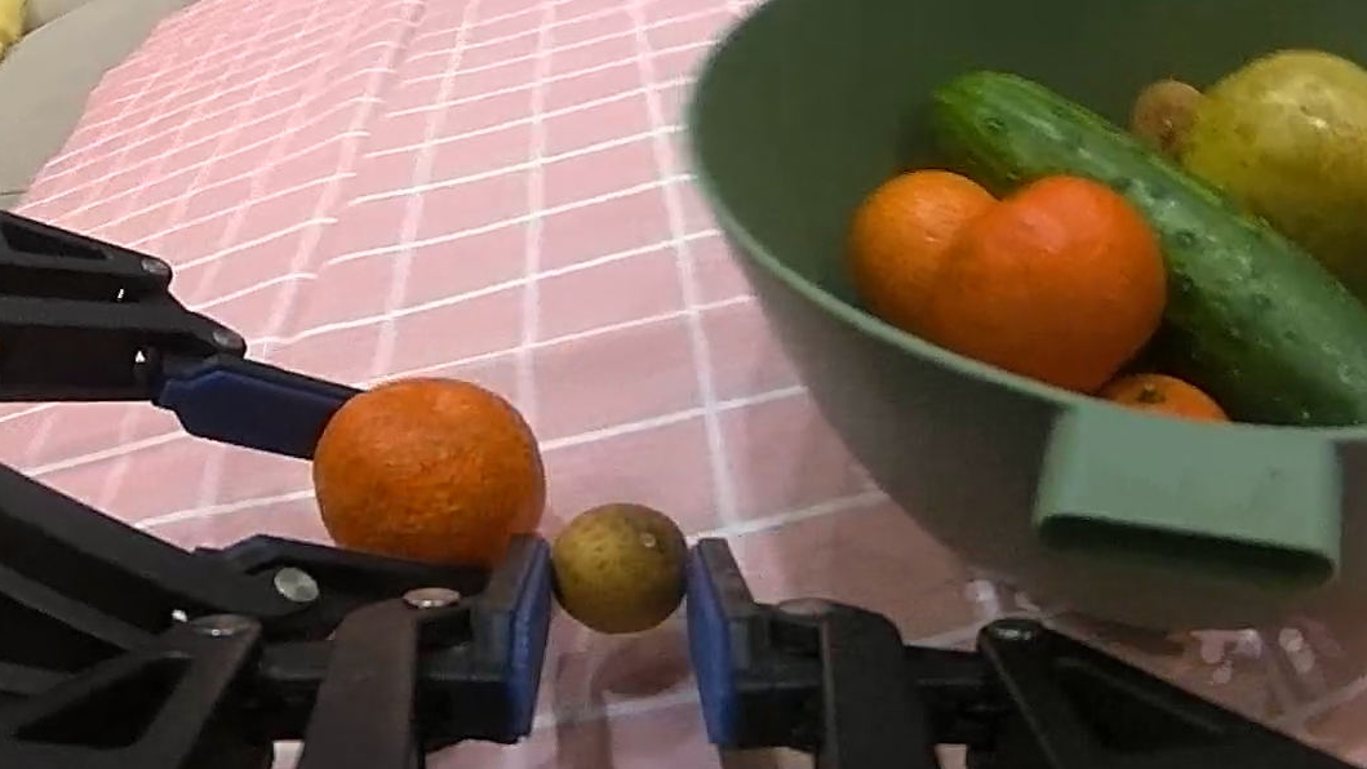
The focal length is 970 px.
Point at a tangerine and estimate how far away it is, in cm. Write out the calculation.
Position in the image: (424, 467)
Edge pixels: (312, 464), (544, 476)
Apparent size = √((544 − 312)² + (476 − 464)²) = 232 px
Real size ≈ 4.5 cm
Depth = focal length × real size / apparent size = 970 × 4.5 / 232 = 18.8 cm
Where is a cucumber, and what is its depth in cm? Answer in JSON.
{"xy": [1277, 339], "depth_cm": 14.0}
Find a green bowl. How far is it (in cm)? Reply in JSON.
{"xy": [1119, 514], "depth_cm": 8.4}
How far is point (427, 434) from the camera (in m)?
0.18
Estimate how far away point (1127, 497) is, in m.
0.09
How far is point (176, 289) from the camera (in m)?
0.36
